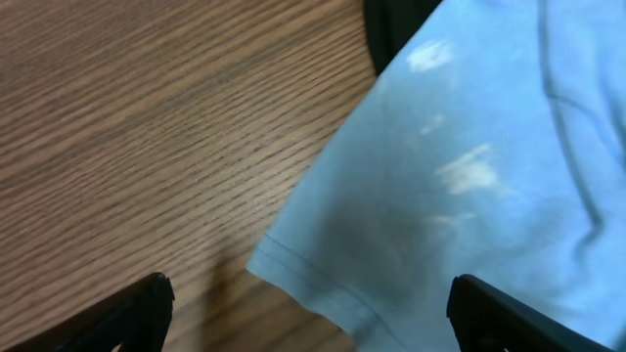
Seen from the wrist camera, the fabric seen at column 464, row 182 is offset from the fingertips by 2.5 in right.
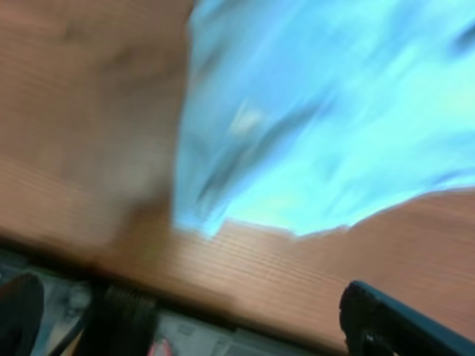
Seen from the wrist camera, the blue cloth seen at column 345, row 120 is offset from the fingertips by 3.9 in right.
